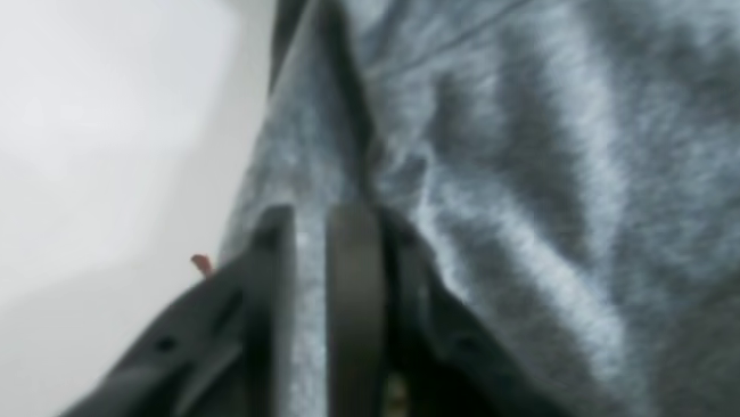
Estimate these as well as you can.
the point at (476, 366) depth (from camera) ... 7.8 centimeters
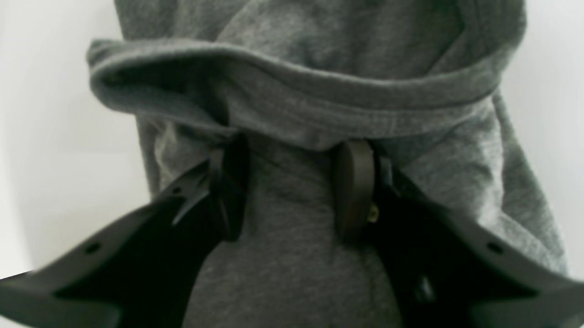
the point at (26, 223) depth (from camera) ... 16.6 centimeters
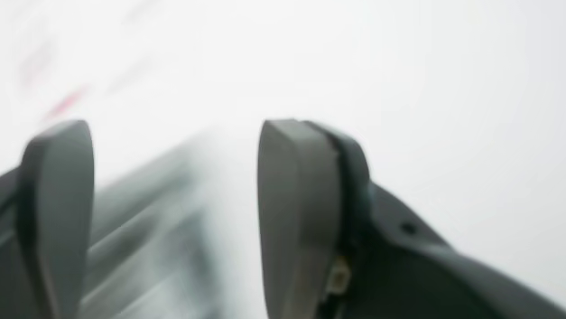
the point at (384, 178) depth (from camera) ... 22.5 centimeters
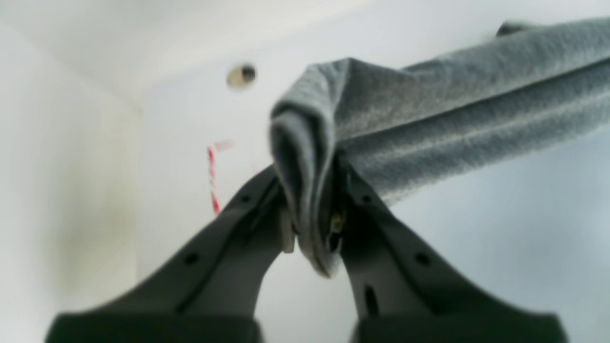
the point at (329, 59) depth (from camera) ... 46.6 centimeters
